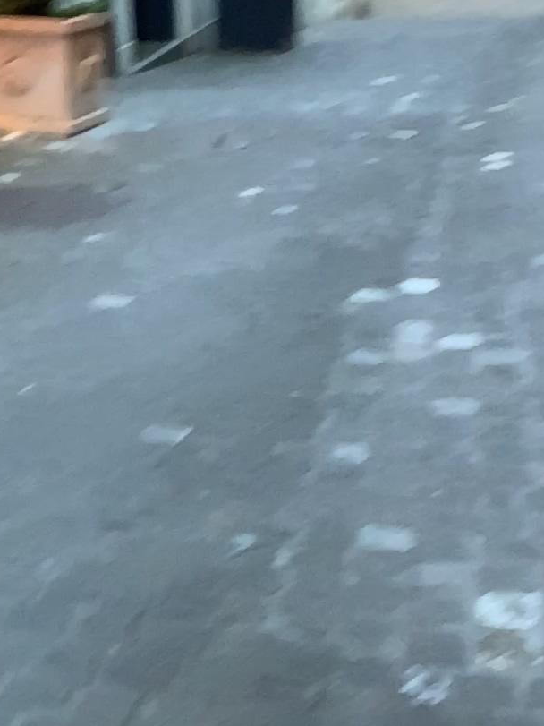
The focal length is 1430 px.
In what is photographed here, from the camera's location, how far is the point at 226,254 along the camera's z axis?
473 centimetres

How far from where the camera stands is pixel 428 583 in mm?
2595

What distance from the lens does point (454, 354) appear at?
3782 millimetres

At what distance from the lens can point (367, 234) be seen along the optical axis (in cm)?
495

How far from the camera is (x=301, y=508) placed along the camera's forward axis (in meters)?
2.88

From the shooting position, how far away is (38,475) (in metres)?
2.99

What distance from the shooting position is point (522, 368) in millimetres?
3673

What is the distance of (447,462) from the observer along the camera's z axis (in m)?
3.12
